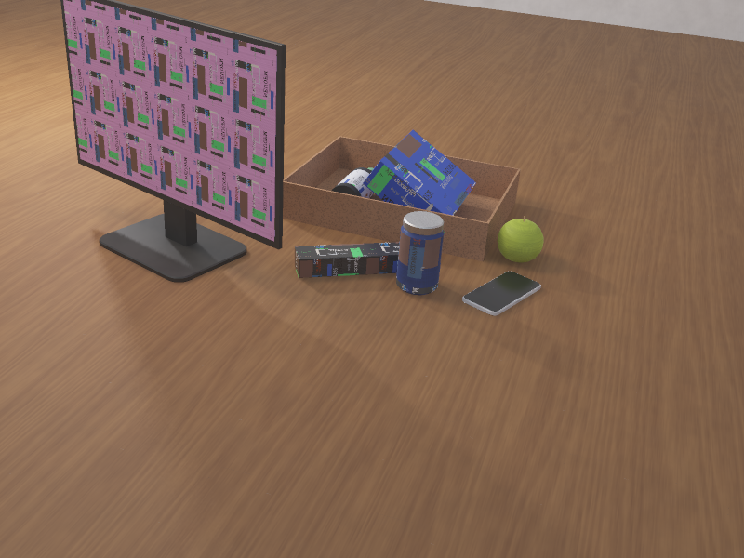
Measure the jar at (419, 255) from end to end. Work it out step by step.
True span ~ 13.6 cm
Opposite edges: (415, 294), (424, 211)
Apparent span = sqrt((424 - 415)**2 + (294 - 211)**2) = 83 px
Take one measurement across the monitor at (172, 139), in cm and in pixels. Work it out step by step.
True span ~ 41.0 cm
Opposite edges: (172, 16), (172, 281)
Apparent span = 281 - 16 = 265 px
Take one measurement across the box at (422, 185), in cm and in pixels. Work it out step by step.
True span ~ 16.5 cm
Opposite edges: (386, 155), (454, 212)
Apparent span = sqrt((454 - 386)**2 + (212 - 155)**2) = 89 px
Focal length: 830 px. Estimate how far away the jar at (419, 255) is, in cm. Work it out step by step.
Distance = focal length * true span / apparent span = 830 * 13.6 / 83 = 136.0 cm
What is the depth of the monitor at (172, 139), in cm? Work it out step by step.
Distance = focal length * true span / apparent span = 830 * 41.0 / 265 = 128.4 cm
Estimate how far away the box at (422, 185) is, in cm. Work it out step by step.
Distance = focal length * true span / apparent span = 830 * 16.5 / 89 = 153.9 cm
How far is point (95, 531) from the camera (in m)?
0.868
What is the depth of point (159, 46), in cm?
128.0
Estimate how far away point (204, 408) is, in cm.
106.0
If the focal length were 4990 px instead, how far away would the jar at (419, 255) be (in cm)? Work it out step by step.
Distance = focal length * true span / apparent span = 4990 * 13.6 / 83 = 817.6 cm
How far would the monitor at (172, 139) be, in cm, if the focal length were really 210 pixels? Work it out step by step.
Distance = focal length * true span / apparent span = 210 * 41.0 / 265 = 32.5 cm
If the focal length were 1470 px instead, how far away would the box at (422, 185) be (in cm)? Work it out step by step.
Distance = focal length * true span / apparent span = 1470 * 16.5 / 89 = 272.5 cm
